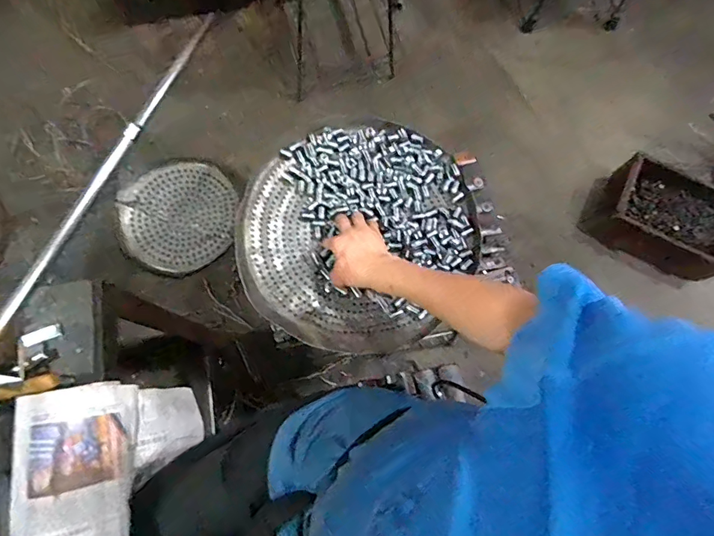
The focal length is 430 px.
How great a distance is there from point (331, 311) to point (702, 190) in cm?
141.8

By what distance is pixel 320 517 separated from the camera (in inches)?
16.78

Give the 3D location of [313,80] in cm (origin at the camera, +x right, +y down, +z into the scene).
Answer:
(-16.6, -71.7, 164.4)

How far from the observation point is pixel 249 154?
1.621 m

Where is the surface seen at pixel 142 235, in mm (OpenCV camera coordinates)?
(-693, -104, 1392)

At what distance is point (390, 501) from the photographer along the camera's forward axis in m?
0.288

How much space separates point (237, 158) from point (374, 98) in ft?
1.896

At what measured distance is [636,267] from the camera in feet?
4.810

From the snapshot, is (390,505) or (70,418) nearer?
(390,505)

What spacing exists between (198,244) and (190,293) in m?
0.164

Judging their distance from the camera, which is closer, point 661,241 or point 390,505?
point 390,505

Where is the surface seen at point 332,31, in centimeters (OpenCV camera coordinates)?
(-9.7, -91.7, 166.8)

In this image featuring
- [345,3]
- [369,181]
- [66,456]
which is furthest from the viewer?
[345,3]

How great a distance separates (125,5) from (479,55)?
1.352 m

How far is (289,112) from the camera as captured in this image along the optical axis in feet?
5.395

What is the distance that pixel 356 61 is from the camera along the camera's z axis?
1.685 m

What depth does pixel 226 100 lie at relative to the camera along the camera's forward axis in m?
1.548

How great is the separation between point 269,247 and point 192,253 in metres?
0.809

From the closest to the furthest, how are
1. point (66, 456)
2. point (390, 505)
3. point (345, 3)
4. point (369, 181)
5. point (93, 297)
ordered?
point (390, 505)
point (66, 456)
point (93, 297)
point (369, 181)
point (345, 3)

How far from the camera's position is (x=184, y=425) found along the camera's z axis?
786 mm

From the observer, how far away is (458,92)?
1.817 m

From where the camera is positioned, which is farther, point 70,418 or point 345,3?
point 345,3

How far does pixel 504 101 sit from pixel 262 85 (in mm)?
931
